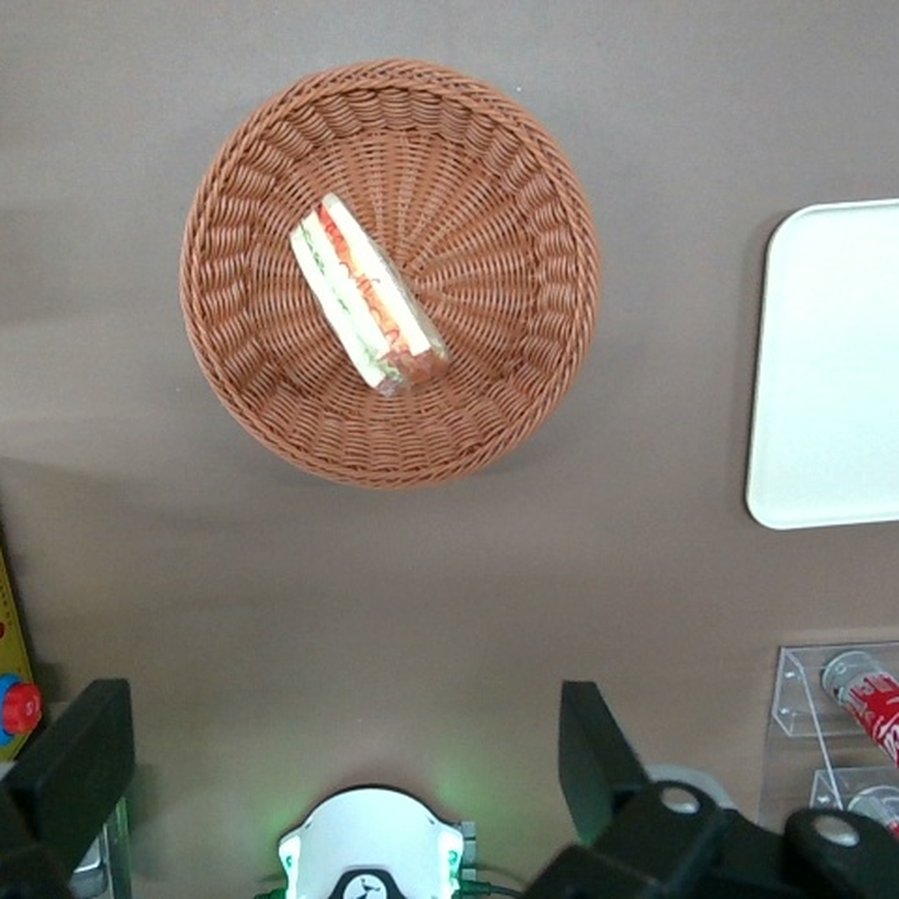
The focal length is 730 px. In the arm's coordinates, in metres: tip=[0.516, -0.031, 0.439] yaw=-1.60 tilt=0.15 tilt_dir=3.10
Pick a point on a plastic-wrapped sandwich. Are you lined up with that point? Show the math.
Plastic-wrapped sandwich: pixel (394, 347)
Where the gripper would land: (383, 390)
Gap right in the picture: about 0.006 m
Gap up in the picture: about 0.027 m
Picture right, in the arm's axes = (cos(yaw), sin(yaw)) = (cos(-1.60), sin(-1.60)) = (-0.029, -1.000)
Picture up, in the arm's axes = (-sin(yaw), cos(yaw)) = (1.000, -0.029)
Move = gap right * picture right + gap up * picture up = 0.006 * (-0.029, -1.000) + 0.027 * (1.000, -0.029) = (0.027, -0.007) m
Target = tip + move = (0.516, -0.031) + (0.027, -0.007) = (0.543, -0.038) m
Distance to move = sqrt(0.027^2 + (-0.007)^2) = 0.028 m
Lined up (within 0.02 m)? 0.028 >= 0.02, so no
